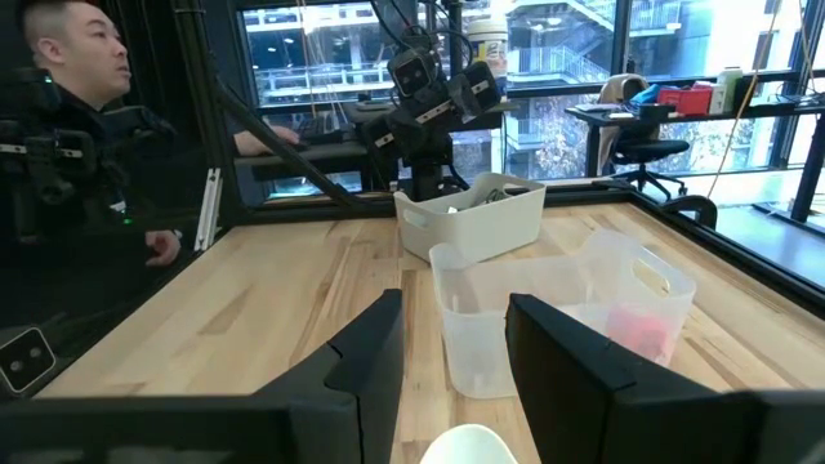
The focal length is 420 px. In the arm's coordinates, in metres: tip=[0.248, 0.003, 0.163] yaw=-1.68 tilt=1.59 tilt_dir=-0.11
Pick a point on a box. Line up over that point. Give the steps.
Box: at (602, 284)
Going straight down, the gripper lands: below the picture
Error right in the picture ~ 0.168 m
Error up in the picture ~ 0.303 m
Picture right, in the arm's axes = (cos(yaw), sin(yaw)) = (cos(-1.68), sin(-1.68)) = (-0.109, -0.994)
Picture up, in the arm's axes = (-sin(yaw), cos(yaw)) = (0.994, -0.109)
Move = error right * picture right + error up * picture up = 0.168 * (-0.109, -0.994) + 0.303 * (0.994, -0.109) = (0.283, -0.200) m
Goal = tip + move = (0.248, 0.003) + (0.283, -0.200) = (0.531, -0.197) m
Length of the move = sqrt(0.283**2 + (-0.200)**2) = 0.347 m
Lined up before the move (within 0.02 m)? 0.347 >= 0.02, so no
